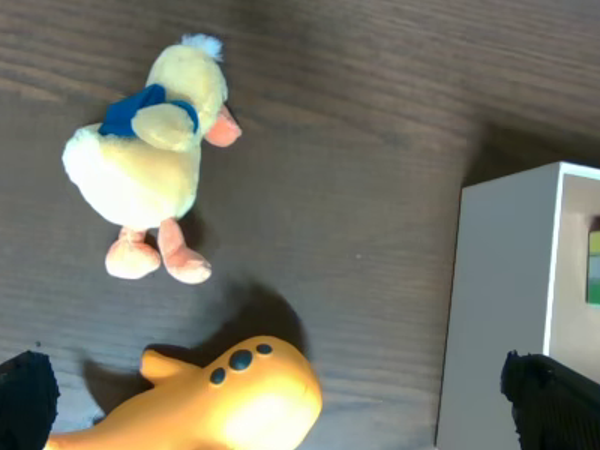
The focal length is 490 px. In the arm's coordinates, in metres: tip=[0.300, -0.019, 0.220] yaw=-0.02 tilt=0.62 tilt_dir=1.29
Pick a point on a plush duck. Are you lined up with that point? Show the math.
Plush duck: at (132, 155)
Where the gripper would land if it went straight down: (210, 308)
Offset right in the image ≈ -0.047 m
Offset up in the image ≈ 0.085 m
Image right, in the arm's axes = (cos(yaw), sin(yaw)) = (cos(-0.02), sin(-0.02)) = (1.000, -0.020)
Image up, in the arm's axes = (-sin(yaw), cos(yaw)) = (0.020, 1.000)
Move = offset right × image right + offset up × image up = -0.047 × (1.000, -0.020) + 0.085 × (0.020, 1.000) = (-0.045, 0.086) m
Goal = tip + move = (0.300, -0.019) + (-0.045, 0.086) = (0.255, 0.067) m
Distance to move = √((-0.045)² + 0.086²) = 0.097 m
Lined up (within 0.02 m)? 0.097 ≥ 0.02, so no
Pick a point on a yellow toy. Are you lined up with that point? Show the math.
Yellow toy: at (233, 408)
Where the gripper would land if it went straight down: (210, 308)
Offset right in the image ≈ 0.011 m
Offset up in the image ≈ -0.049 m
Image right, in the arm's axes = (cos(yaw), sin(yaw)) = (cos(-0.02), sin(-0.02)) = (1.000, -0.020)
Image up, in the arm's axes = (-sin(yaw), cos(yaw)) = (0.020, 1.000)
Move = offset right × image right + offset up × image up = 0.011 × (1.000, -0.020) + (-0.049) × (0.020, 1.000) = (0.010, -0.049) m
Goal = tip + move = (0.300, -0.019) + (0.010, -0.049) = (0.310, -0.068) m
Distance to move = √(0.010² + (-0.049)²) = 0.050 m
Lined up (within 0.02 m)? 0.050 ≥ 0.02, so no
